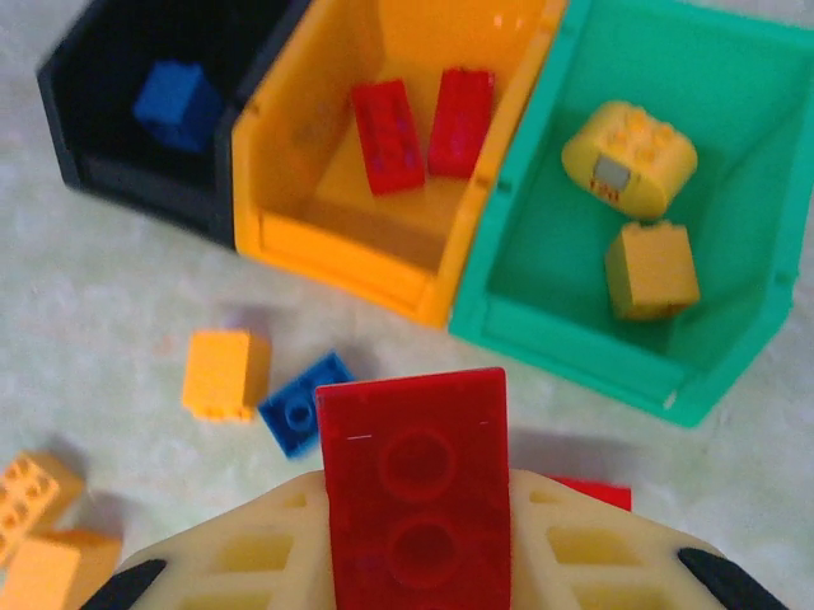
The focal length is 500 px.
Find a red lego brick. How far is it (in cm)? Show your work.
Pixel: (413, 447)
Edges: (328, 496), (508, 488)
Span in pixels = sqrt((508 - 328)**2 + (496 - 488)**2) = 180 px
Physical span ~ 2.4 cm
Depth = focal length * physical span / span in pixels = 500 * 2.4 / 180 = 6.7 cm
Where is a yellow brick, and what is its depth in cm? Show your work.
Pixel: (230, 361)
Edges: (222, 420), (231, 331)
Span in pixels = sqrt((231 - 222)**2 + (420 - 331)**2) = 89 px
Physical span ~ 4.5 cm
Depth = focal length * physical span / span in pixels = 500 * 4.5 / 89 = 25.3 cm
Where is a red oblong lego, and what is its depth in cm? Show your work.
Pixel: (462, 123)
Edges: (452, 175), (471, 71)
Span in pixels = sqrt((471 - 452)**2 + (175 - 71)**2) = 106 px
Physical span ~ 6.4 cm
Depth = focal length * physical span / span in pixels = 500 * 6.4 / 106 = 30.2 cm
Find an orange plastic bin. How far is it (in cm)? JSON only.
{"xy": [321, 234], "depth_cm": 24.7}
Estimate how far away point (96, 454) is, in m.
0.27
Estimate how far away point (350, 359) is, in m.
0.27
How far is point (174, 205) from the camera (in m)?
0.27
